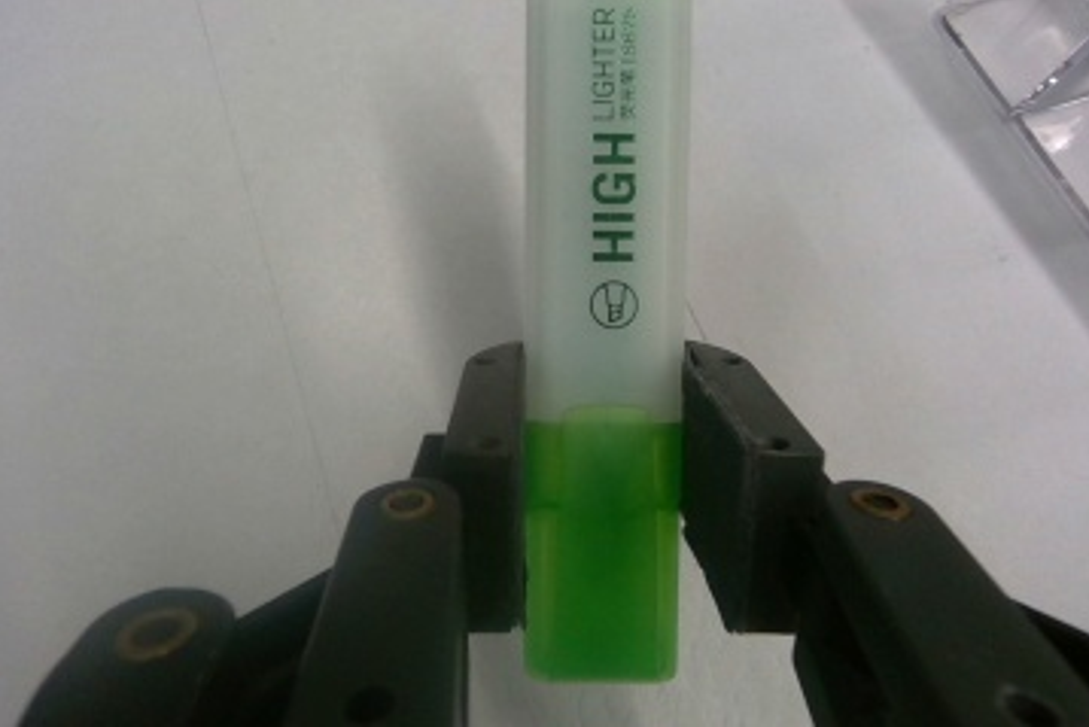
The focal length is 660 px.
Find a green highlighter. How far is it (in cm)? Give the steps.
Pixel: (603, 44)
Edge pixels: (526, 337), (681, 340)
Span in the image = √((681 − 526)² + (340 − 337)²) = 155 px
True span ≈ 2.0 cm
Depth = focal length × true span / span in the image = 660 × 2.0 / 155 = 8.5 cm
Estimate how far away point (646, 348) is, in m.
0.082
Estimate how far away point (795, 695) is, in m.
0.133
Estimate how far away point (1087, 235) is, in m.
0.180
